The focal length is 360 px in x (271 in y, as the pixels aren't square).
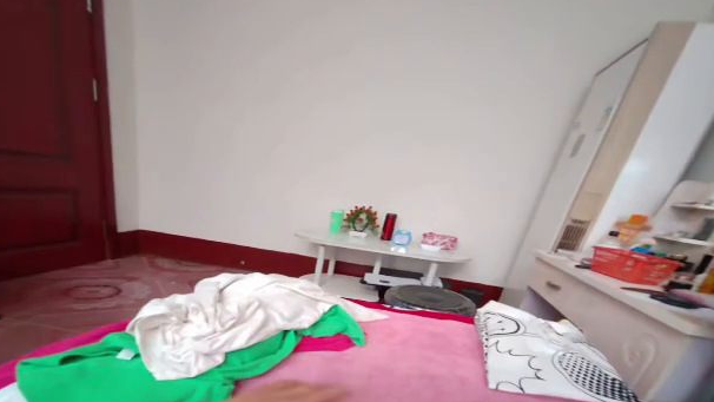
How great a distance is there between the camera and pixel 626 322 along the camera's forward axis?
2.455ft

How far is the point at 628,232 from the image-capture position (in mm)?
1417

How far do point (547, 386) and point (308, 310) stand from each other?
16.69 inches

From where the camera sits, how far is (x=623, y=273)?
1.01m

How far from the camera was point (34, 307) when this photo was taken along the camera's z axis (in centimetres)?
183.7

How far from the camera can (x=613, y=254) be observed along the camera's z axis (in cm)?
111.7

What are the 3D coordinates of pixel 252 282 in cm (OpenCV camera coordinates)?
(-19.8, 20.1, 66.4)

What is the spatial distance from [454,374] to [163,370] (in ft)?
1.33

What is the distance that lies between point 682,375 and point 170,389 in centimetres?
87.1

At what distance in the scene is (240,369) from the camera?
415mm

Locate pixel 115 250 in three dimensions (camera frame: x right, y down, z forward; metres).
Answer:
(-1.924, 0.532, 2.959)

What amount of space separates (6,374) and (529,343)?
736mm

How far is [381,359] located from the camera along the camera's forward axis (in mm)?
514

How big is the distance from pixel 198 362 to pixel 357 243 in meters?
1.84

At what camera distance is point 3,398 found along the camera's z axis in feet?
1.01

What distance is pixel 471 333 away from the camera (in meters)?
0.67

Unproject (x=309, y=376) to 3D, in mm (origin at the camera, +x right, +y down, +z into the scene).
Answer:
(-70, 321, 445)
